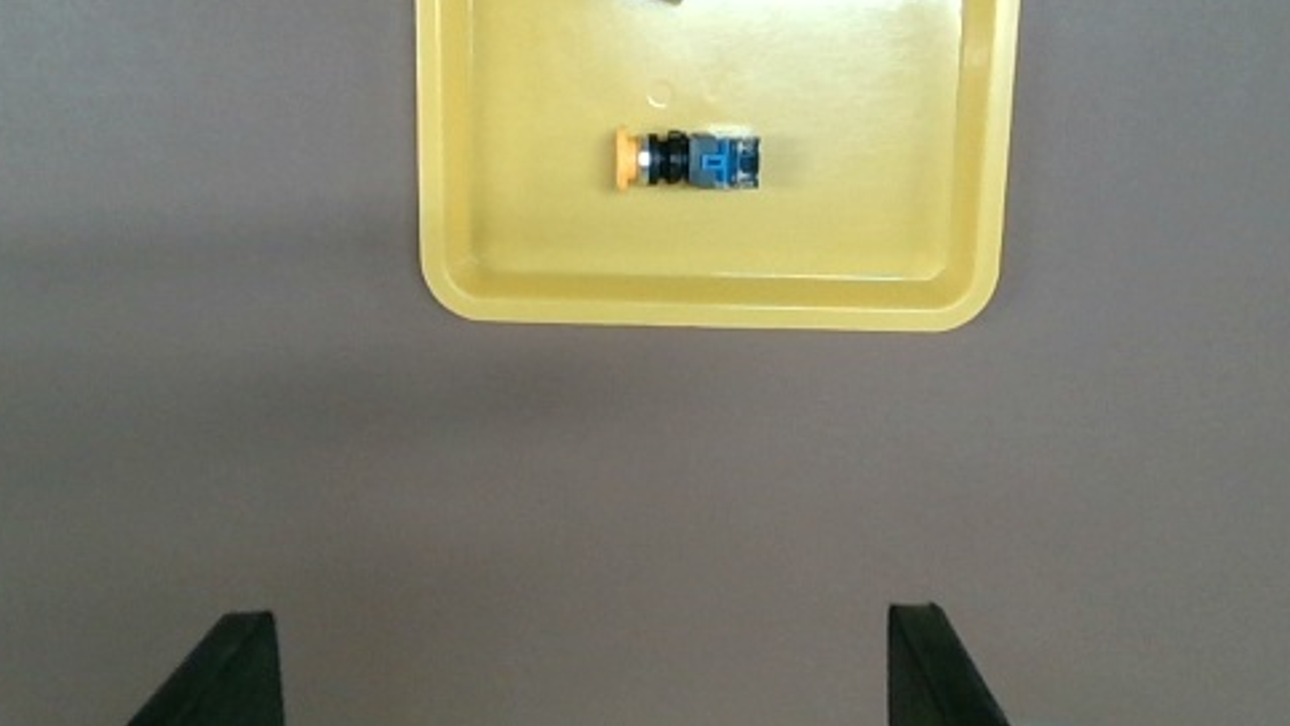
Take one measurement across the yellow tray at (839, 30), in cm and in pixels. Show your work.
Real size ≈ 33.3 cm
Edges: (417, 83), (1010, 94)
Apparent size = √((1010 − 417)² + (94 − 83)²) = 593 px
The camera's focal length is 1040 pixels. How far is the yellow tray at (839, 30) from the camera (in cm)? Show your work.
Depth = focal length × real size / apparent size = 1040 × 33.3 / 593 = 58.4 cm
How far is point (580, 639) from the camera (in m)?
0.665
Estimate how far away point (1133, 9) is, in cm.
58.6
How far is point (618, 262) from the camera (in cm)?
62.4
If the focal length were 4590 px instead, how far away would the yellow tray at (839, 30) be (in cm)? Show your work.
Depth = focal length × real size / apparent size = 4590 × 33.3 / 593 = 257.8 cm
